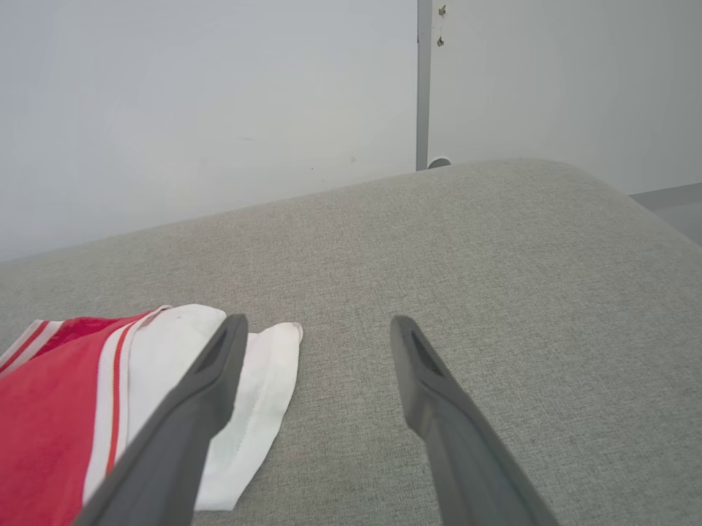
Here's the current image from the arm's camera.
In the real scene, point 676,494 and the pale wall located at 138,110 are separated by 592 millimetres, point to point.
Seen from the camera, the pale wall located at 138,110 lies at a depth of 452 millimetres.
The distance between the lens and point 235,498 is 171 millimetres.
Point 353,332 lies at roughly 240 millimetres from the camera.
